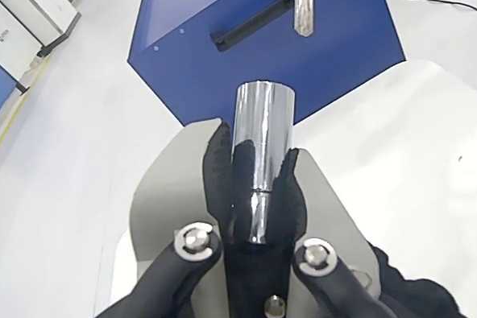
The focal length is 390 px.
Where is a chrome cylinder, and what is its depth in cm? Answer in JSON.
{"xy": [262, 130], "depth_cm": 11.4}
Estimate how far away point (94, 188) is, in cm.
222.9
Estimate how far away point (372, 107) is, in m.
0.576
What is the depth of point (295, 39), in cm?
62.4
